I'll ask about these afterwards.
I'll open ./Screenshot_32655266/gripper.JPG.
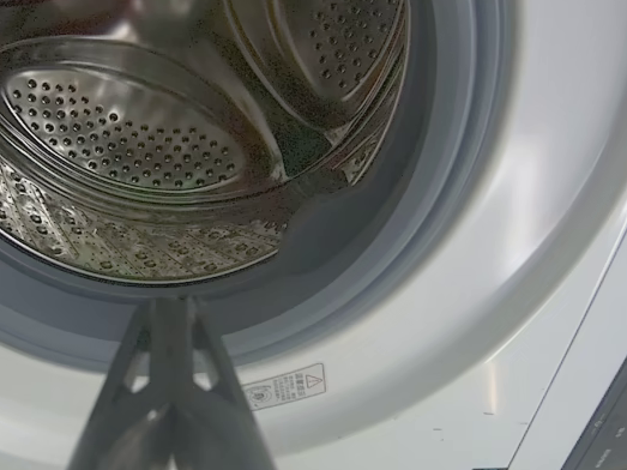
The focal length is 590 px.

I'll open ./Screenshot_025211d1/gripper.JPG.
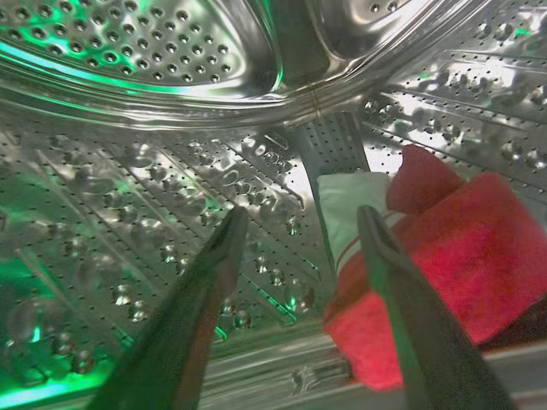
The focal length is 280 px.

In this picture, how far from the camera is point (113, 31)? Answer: 24.9cm
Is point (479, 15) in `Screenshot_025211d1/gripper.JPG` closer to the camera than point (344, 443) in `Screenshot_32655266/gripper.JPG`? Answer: yes
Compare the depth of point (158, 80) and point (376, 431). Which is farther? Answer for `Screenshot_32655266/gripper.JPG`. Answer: point (158, 80)
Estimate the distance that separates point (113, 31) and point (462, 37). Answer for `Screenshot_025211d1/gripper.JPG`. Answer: 31.8cm
